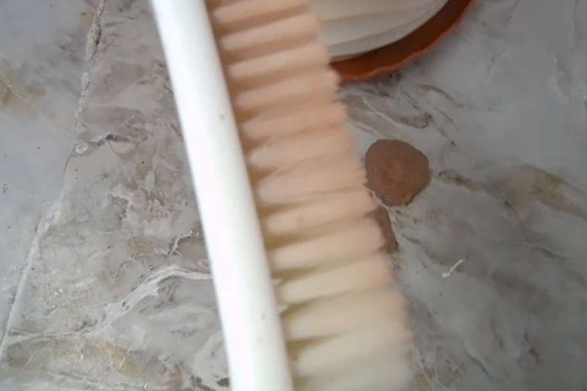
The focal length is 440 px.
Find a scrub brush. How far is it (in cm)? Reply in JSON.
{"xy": [308, 298], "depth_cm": 7.1}
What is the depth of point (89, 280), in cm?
27.5
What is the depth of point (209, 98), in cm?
7.2
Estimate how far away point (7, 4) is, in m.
0.33
